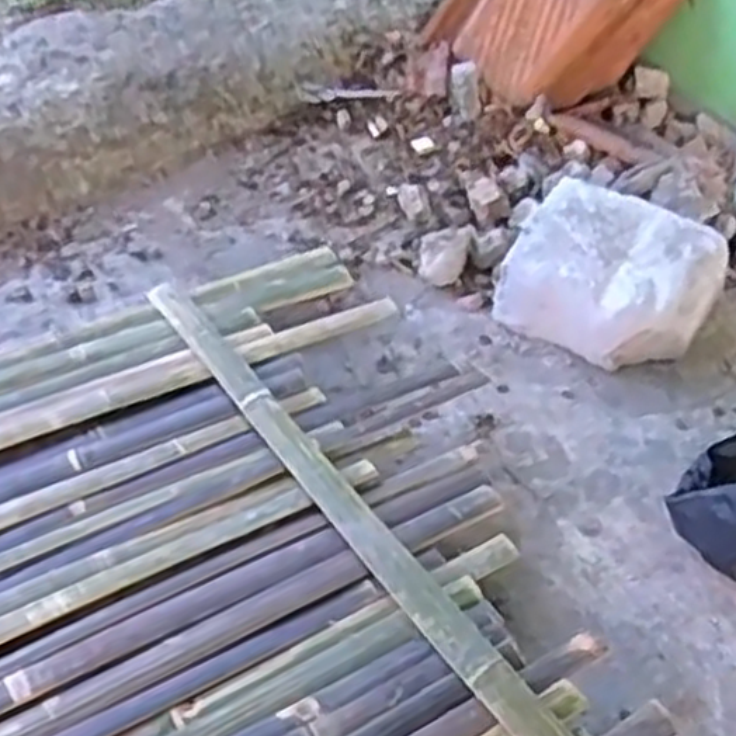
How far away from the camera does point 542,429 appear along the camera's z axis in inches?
43.40

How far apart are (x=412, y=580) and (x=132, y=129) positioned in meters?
0.85

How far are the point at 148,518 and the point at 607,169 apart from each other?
2.742 feet

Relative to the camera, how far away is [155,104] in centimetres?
145.6

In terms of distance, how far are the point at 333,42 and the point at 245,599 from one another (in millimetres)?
988

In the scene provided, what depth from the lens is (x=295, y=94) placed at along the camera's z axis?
5.047 ft

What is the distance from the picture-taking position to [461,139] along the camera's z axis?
148.9 centimetres

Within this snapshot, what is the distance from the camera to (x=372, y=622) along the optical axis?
83.0 cm

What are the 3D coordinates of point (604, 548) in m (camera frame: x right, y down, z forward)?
(0.237, 0.180, 0.976)

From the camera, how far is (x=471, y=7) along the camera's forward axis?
157.1cm

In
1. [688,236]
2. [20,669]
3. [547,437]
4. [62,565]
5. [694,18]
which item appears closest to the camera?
[20,669]

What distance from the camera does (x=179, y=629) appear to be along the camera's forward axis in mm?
841

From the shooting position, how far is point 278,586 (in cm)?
87.0

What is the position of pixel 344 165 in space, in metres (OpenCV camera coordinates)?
(-0.028, -0.280, 1.476)

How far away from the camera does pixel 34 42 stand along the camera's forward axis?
1509mm

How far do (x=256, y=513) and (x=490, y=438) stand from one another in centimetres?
28.9

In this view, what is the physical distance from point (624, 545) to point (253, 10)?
1029mm

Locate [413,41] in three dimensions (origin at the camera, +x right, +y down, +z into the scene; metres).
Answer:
(0.075, -0.487, 1.603)

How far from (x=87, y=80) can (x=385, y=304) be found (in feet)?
1.80

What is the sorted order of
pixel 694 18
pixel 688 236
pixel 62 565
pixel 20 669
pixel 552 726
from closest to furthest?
pixel 552 726, pixel 20 669, pixel 62 565, pixel 688 236, pixel 694 18

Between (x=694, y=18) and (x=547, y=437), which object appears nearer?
(x=547, y=437)

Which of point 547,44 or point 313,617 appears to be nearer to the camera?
point 313,617

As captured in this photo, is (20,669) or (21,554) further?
(21,554)
